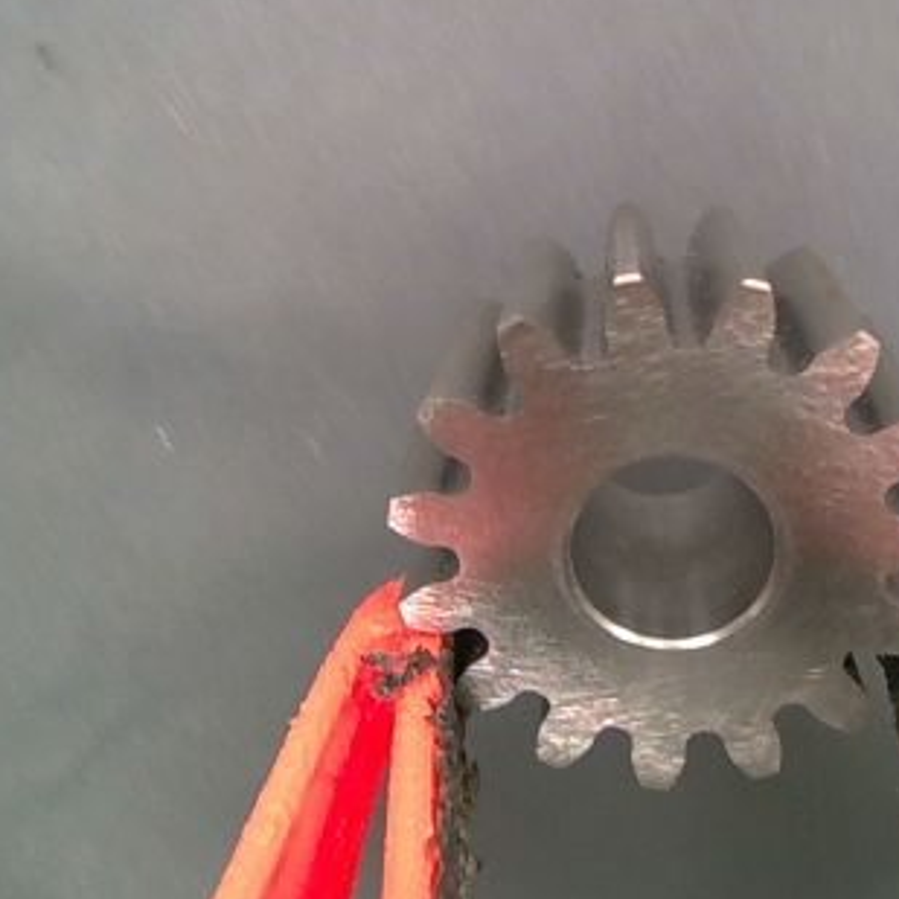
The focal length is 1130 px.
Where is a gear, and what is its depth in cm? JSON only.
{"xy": [670, 528], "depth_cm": 8.9}
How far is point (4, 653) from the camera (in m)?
0.17
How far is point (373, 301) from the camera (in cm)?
15.7
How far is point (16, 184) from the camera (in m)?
0.15
